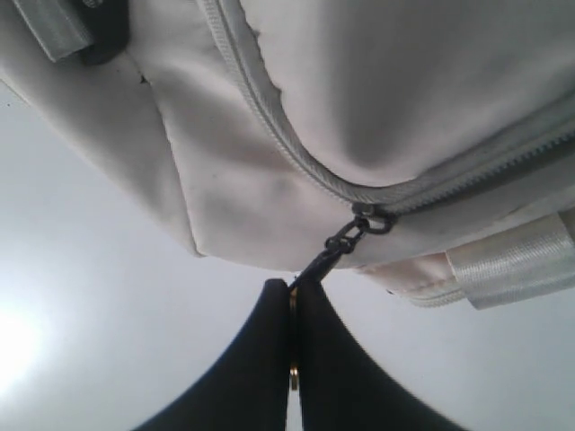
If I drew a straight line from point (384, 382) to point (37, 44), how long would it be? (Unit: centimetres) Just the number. 15.0
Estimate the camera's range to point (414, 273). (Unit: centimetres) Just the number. 16.5
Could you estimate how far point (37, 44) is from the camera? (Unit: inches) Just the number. 5.9
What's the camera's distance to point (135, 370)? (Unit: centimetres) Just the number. 40.0
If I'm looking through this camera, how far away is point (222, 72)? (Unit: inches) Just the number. 6.0
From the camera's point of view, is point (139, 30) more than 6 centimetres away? Yes
